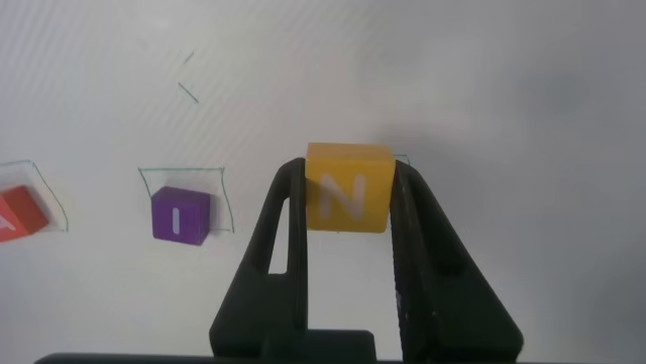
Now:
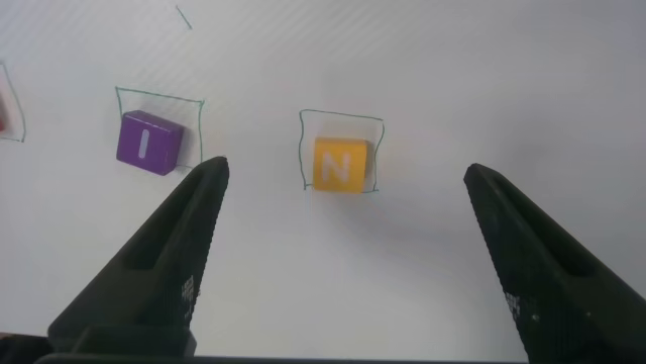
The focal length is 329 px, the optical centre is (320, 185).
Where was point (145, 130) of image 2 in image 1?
[175, 208]
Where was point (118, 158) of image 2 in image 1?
[155, 236]
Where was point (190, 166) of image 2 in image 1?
[223, 228]
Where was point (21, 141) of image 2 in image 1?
[66, 230]
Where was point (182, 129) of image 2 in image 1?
[208, 197]
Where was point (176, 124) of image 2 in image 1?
[202, 193]
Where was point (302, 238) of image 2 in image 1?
[342, 276]
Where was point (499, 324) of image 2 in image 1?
[556, 327]
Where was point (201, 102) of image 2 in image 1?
[221, 169]
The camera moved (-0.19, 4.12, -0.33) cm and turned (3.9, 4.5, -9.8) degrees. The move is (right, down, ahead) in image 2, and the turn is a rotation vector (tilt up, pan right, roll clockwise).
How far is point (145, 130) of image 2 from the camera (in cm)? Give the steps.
Match in image 1: (175, 208)
Lens distortion: small
With the camera's turn undone = (175, 208) rotated by (-3.9, -4.5, 9.8) degrees = (138, 203)
Parallax in y = 203 − 130 = 73 px
Pixels from centre = 203 − 185 = 18 px
Depth = (focal length × move down − pixels from centre × move ahead) ÷ parallax = (329 × 4.12 − 18 × (-0.33)) ÷ 73 = (1355.48 − (-5.94)) ÷ 73 = 1361.42 ÷ 73 = 18.6 cm
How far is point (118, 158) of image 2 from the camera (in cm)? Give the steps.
Match in image 1: (155, 236)
Lens distortion: small
With the camera's turn undone = (155, 236) rotated by (-3.9, -4.5, 9.8) degrees = (111, 229)
Parallax in y = 229 − 158 = 71 px
Pixels from centre = 229 − 185 = 44 px
Depth = (focal length × move down − pixels from centre × move ahead) ÷ parallax = (329 × 4.12 − 44 × (-0.33)) ÷ 71 = (1355.48 − (-14.52)) ÷ 71 = 1370 ÷ 71 = 19.3 cm
